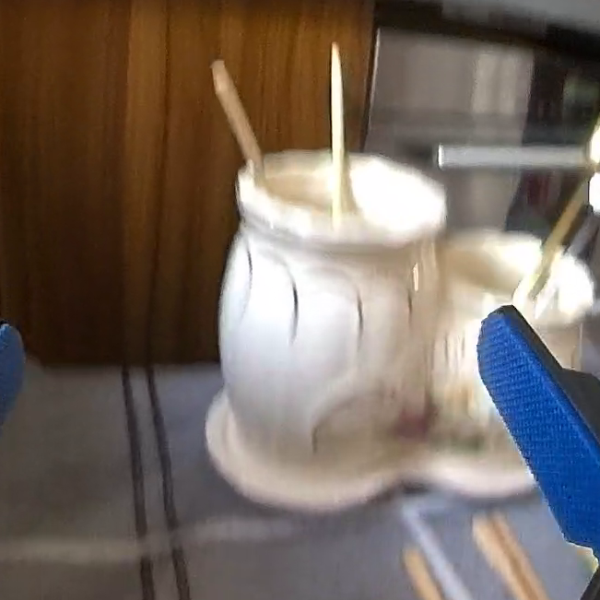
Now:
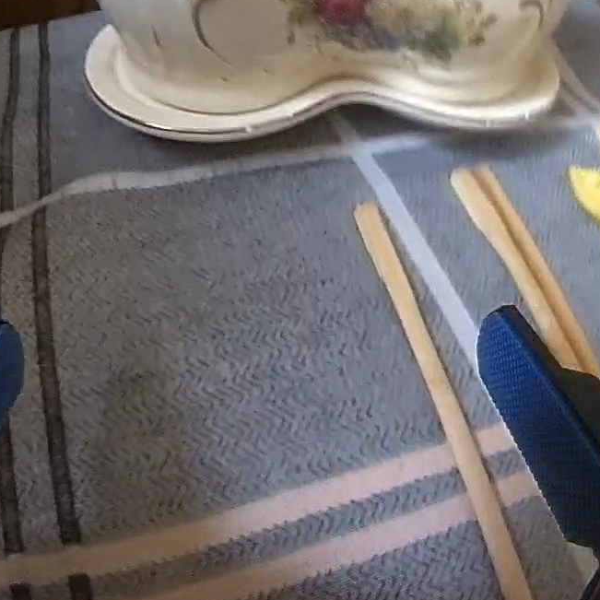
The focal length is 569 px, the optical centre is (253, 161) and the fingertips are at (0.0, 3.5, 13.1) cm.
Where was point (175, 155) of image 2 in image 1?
[276, 513]
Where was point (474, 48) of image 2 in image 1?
[498, 445]
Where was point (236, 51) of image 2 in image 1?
[333, 455]
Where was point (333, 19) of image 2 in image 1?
[403, 436]
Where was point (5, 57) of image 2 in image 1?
[122, 406]
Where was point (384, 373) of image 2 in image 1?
out of view
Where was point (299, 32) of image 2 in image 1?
[378, 444]
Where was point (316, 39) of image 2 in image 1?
[389, 445]
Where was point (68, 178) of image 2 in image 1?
[191, 519]
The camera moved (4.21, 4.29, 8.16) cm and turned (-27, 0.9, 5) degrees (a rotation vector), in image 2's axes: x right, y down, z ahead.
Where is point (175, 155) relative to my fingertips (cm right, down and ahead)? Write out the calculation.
Match in image 1: (276, 513)
Lens distortion: significant, but it mostly cancels in the depth
With the camera's turn undone = (276, 513) rotated by (27, -0.9, -5) degrees = (280, 206)
Parallax in x = 280 - 175 = 105 px
Pixels from centre = 280 - 253 = 27 px
Depth = (focal length · move right - pixels from centre · move ahead) / parallax = (569 · 4.21 - 27 · 8.16) / 105 = (2395.49 - 220.32) / 105 = 2175.17 / 105 = 20.7 cm
Right of the camera = (x - centre x) · depth / focal length = (175 - 253) · 20.7 / 569 = -2.8 cm
Down from the camera = (y - centre y) · depth / focal length = (155 - 161) · 20.7 / 569 = -0.2 cm
From the fingertips = (right, down, depth) - fingertips = (-2.8, -0.2, 20.7) - (0.0, 3.5, 13.1) = (-2.8, -3.7, 7.6) cm
Between the fingers? no
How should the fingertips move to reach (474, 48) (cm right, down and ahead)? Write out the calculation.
Match in image 1: (498, 445)
Lens distortion: too large to triangulate
Depth by eye ≈ 16.8 cm
Right of the camera ≈ 7.0 cm
Down from the camera ≈ -3.6 cm
From the fingertips = (right, down, depth) - fingertips = (7.0, -3.6, 16.8) - (0.0, 3.5, 13.1) = (7.0, -7.1, 3.7) cm
Between the fingers? no
